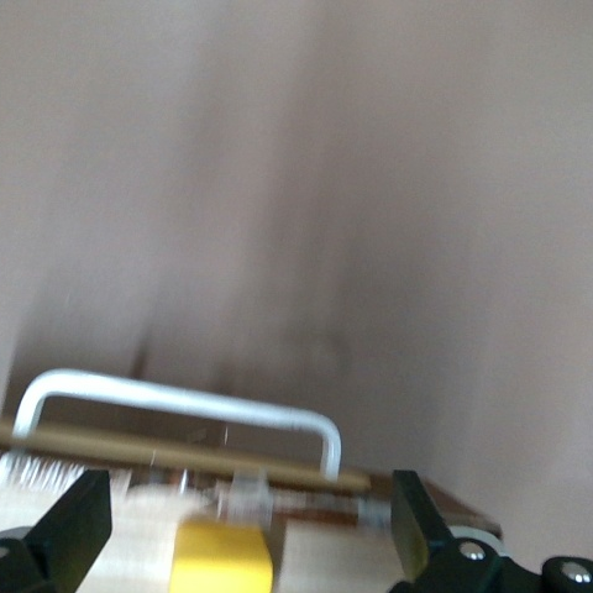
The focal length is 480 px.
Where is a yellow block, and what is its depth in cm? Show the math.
Location: (219, 556)
Opposite edges: (174, 556), (269, 556)
Span in pixels = 269 - 174 = 95 px
Physical span ≈ 4.9 cm
Distance from the camera = focal length × physical span / span in pixels = 480 × 4.9 / 95 = 24.8 cm
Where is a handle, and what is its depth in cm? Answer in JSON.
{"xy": [26, 420], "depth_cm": 28.0}
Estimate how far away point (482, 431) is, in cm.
43.8
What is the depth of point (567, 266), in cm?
45.5
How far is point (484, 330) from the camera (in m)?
0.440
